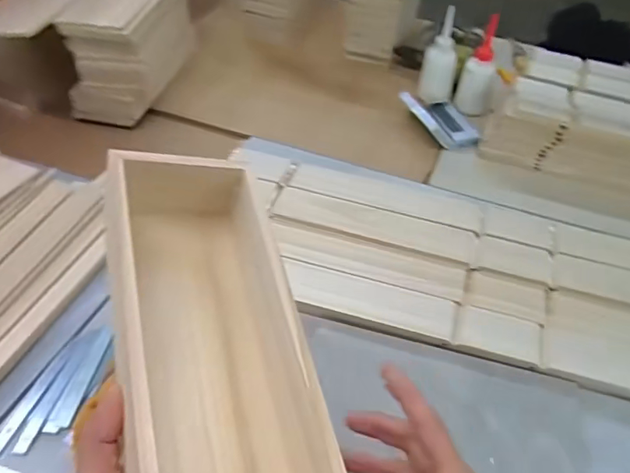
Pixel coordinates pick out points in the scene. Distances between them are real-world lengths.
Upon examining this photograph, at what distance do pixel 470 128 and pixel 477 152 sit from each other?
0.230ft

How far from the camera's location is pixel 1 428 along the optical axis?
49.0 cm

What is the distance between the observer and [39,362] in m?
0.532

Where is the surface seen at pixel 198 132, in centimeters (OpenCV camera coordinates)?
(-18.9, -17.3, 82.9)

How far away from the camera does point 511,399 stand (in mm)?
494

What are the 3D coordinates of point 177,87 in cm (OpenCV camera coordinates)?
(-23.3, -25.7, 87.0)

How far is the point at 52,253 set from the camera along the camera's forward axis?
591 mm

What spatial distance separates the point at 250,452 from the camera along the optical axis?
0.307 metres

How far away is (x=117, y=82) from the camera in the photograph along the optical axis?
0.787 m

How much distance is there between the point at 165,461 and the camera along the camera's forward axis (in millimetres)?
287

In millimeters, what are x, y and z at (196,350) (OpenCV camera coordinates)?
(-79, 77, 336)

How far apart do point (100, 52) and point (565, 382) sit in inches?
30.69

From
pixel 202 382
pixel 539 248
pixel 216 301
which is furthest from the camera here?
pixel 539 248

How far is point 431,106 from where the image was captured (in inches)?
34.76

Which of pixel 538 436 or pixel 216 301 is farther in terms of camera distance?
pixel 538 436

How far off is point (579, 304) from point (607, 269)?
0.064 metres

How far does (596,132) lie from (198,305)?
0.659m

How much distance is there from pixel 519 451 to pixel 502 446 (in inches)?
0.66

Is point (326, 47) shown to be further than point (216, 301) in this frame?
Yes

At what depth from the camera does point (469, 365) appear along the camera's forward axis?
51.5cm

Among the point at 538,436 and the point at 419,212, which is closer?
the point at 538,436

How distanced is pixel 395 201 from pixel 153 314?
0.421 metres

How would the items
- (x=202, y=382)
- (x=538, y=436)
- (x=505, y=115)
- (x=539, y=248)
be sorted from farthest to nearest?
(x=505, y=115)
(x=539, y=248)
(x=538, y=436)
(x=202, y=382)
